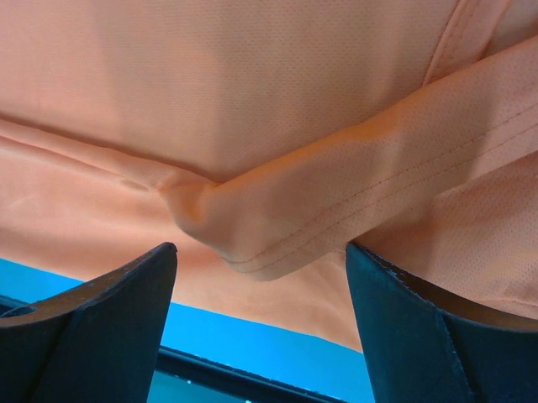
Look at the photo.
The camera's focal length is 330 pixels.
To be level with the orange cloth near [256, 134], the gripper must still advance 32 mm.
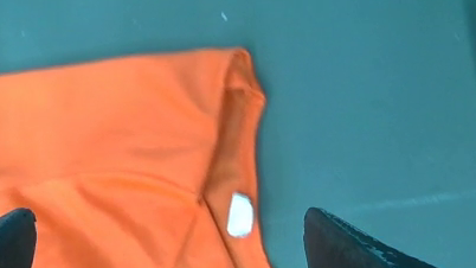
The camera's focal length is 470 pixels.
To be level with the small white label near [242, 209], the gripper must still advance 95 mm.
